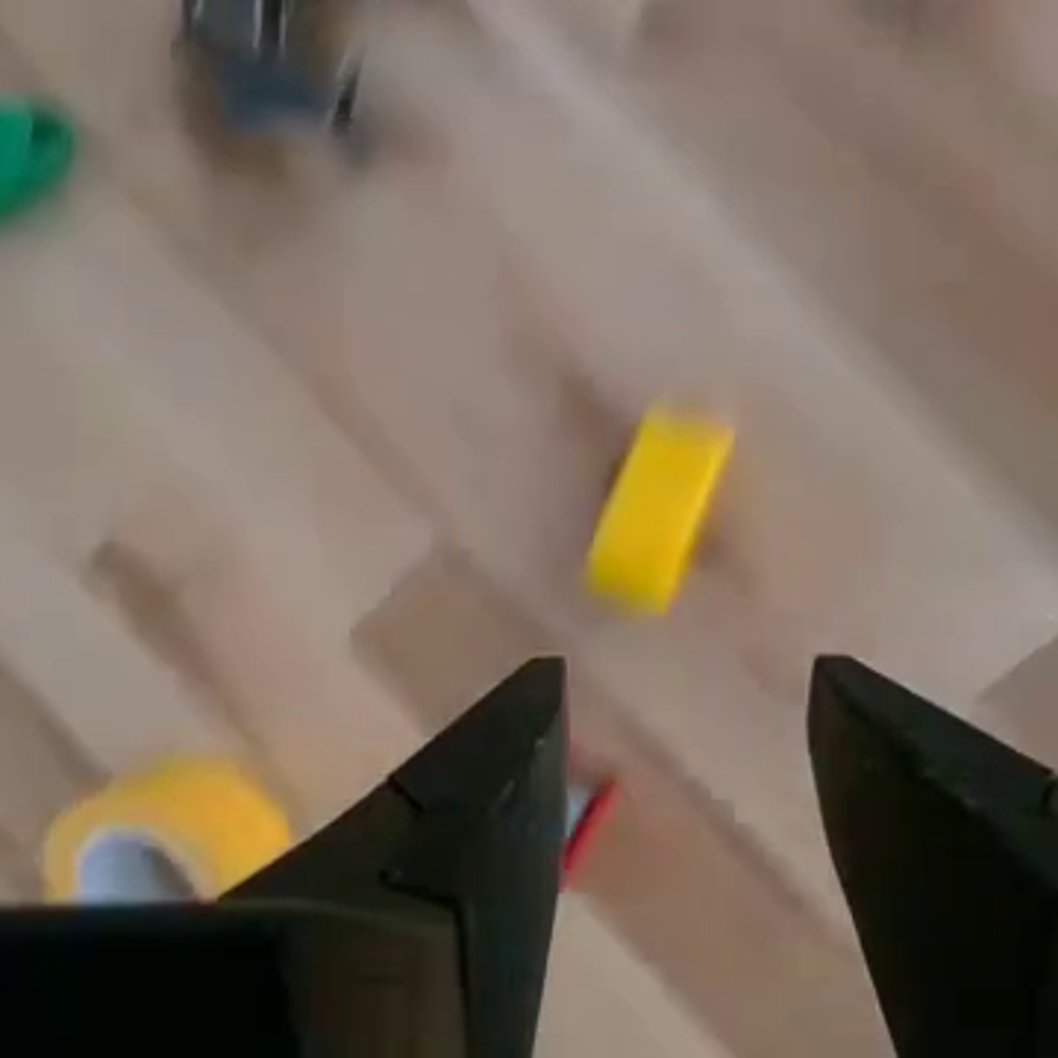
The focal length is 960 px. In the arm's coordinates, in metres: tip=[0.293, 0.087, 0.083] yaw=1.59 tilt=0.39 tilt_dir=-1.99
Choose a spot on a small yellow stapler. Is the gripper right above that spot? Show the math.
Small yellow stapler: at (662, 504)
Going straight down, the gripper lands at: (820, 539)
Error right in the image: about -0.027 m
Error up in the image: about 0.009 m
Image right, in the arm's axes = (cos(yaw), sin(yaw)) = (cos(1.59), sin(1.59)) = (-0.019, 1.000)
Image up, in the arm's axes = (-sin(yaw), cos(yaw)) = (-1.000, -0.019)
Move = error right * image right + error up * image up = -0.027 * (-0.019, 1.000) + 0.009 * (-1.000, -0.019) = (-0.008, -0.027) m
Goal = tip + move = (0.293, 0.087) + (-0.008, -0.027) = (0.285, 0.060) m
Distance to move = sqrt((-0.008)^2 + (-0.027)^2) = 0.028 m
Lined up (within 0.02 m)? 0.028 >= 0.02, so no
